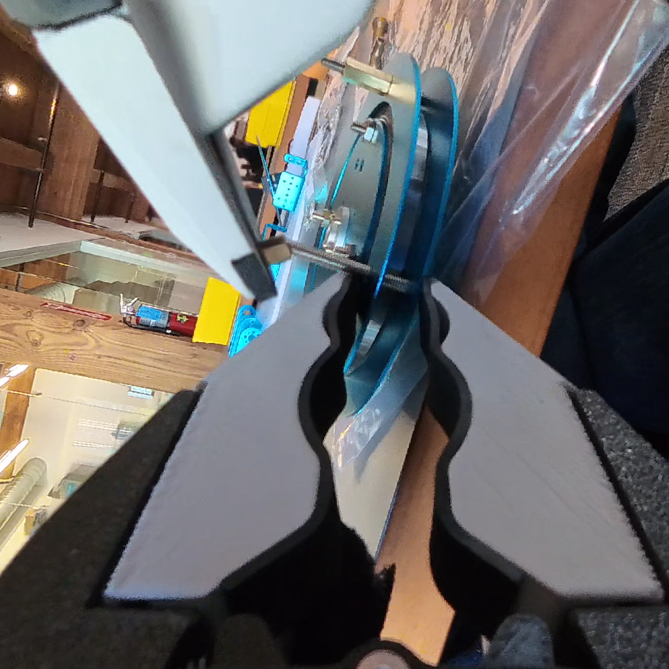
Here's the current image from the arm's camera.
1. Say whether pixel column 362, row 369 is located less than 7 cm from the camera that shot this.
no
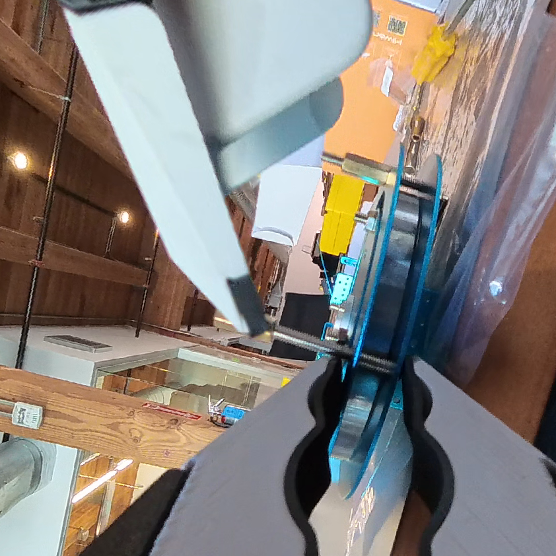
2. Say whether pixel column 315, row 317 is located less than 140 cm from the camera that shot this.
no
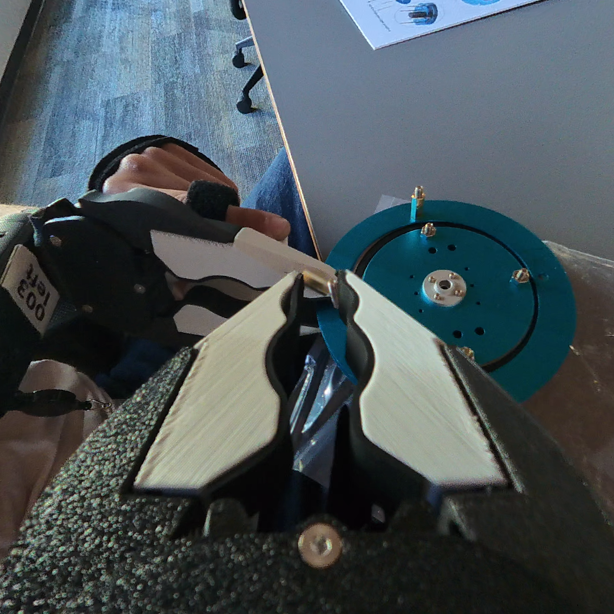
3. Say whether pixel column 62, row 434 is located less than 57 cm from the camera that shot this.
yes
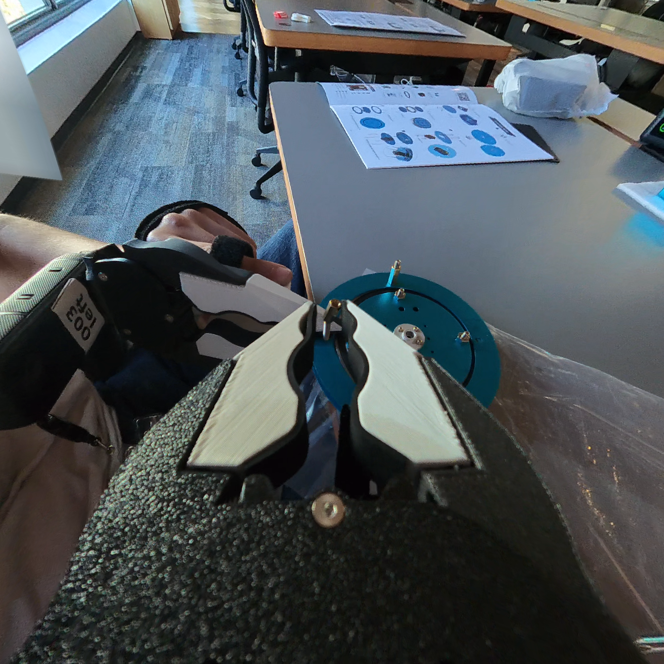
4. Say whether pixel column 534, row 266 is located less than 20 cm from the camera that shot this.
no
